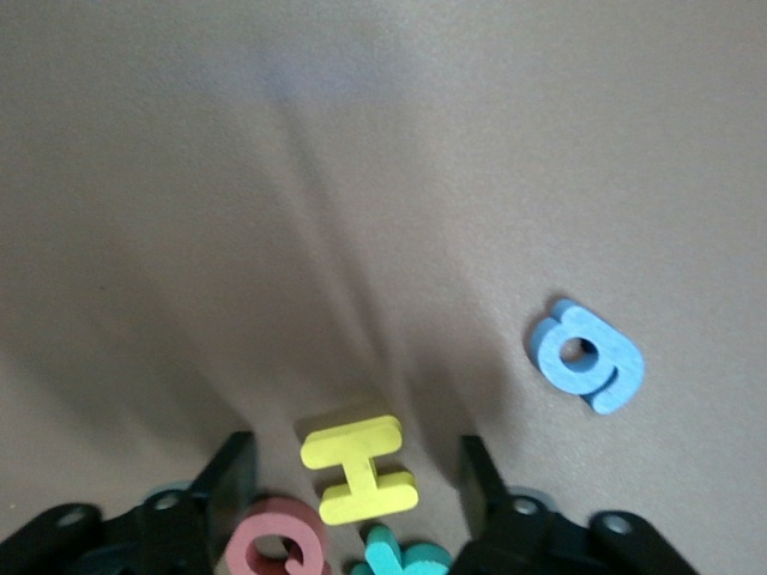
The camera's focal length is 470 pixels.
Which way, right or left in the camera's view, would the teal letter at 400,558 move if kicked on the side turned toward the red letter at 279,545?
A: right B: left
A
Turn this photo 90° to the right: does the red letter at 279,545 end up below or above the teal letter at 400,558?
A: above B: below
A
